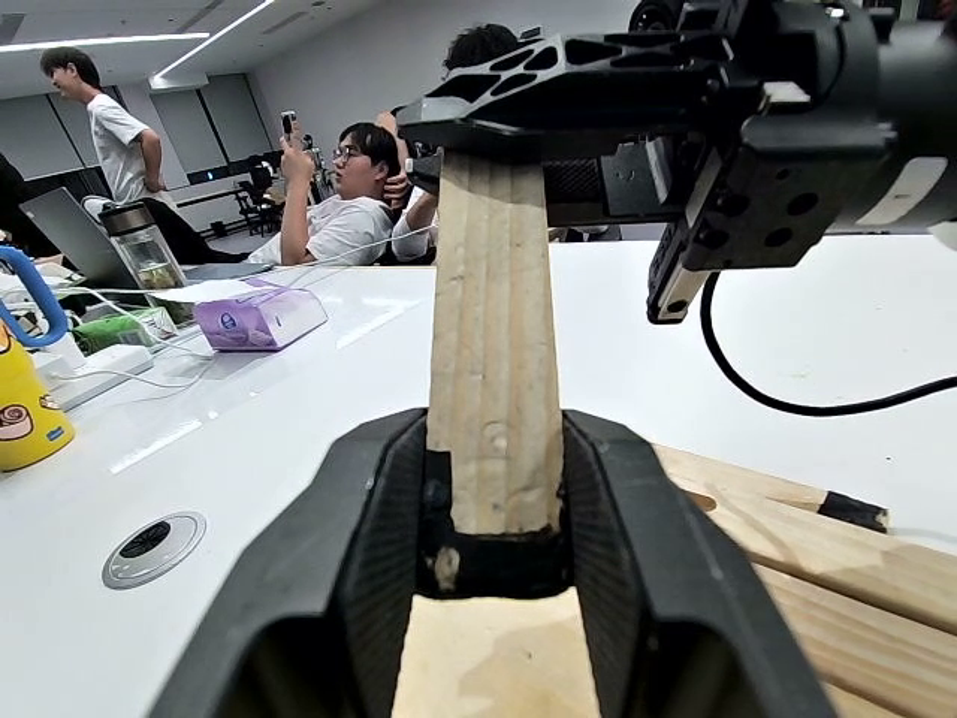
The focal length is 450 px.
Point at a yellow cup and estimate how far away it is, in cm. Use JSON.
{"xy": [35, 427], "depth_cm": 42.5}
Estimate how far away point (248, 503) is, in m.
0.304
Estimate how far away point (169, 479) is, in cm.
35.2
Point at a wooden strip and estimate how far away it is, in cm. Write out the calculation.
Pixel: (494, 404)
Endpoints: (434, 344), (554, 344)
Apparent size = 554 - 434 = 120 px
Actual size ≈ 2.6 cm
Distance from the camera = focal length * actual size / apparent size = 450 * 2.6 / 120 = 9.8 cm
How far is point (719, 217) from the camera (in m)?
0.121
